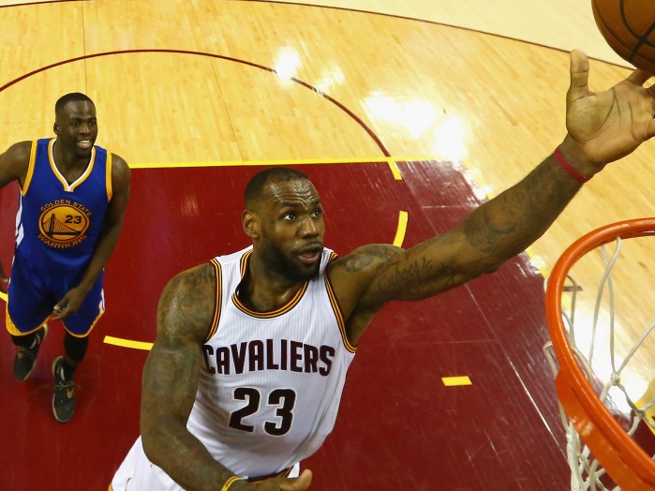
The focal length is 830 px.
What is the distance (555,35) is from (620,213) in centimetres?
346

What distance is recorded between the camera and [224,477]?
220 cm

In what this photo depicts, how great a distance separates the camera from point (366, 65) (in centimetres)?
790

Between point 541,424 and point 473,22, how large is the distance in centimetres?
577

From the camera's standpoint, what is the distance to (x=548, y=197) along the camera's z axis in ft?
7.34

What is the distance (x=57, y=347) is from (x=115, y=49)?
383cm

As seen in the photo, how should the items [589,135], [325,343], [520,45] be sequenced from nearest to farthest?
[589,135] → [325,343] → [520,45]

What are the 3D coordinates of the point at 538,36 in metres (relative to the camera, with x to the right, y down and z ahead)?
(2.28, -2.27, 8.85)

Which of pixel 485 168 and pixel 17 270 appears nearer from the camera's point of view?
pixel 17 270

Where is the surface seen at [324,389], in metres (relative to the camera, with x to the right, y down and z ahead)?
(-0.01, 0.48, 2.77)

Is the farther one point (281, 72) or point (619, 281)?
point (281, 72)

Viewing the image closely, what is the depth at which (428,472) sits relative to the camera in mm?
4123

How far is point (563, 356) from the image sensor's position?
2.30 m

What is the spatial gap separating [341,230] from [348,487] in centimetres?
203

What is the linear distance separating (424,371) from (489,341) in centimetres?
50

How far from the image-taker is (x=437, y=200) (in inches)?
238

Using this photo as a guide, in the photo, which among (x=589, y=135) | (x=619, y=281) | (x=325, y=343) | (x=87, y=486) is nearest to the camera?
(x=589, y=135)

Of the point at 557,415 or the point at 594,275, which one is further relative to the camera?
the point at 594,275

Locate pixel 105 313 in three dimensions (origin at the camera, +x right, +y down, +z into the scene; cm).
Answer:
(-129, 40, 490)

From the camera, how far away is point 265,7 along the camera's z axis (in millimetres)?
8798

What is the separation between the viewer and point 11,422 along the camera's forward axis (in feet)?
13.9

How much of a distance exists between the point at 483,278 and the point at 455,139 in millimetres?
1890

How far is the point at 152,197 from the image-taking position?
584 cm
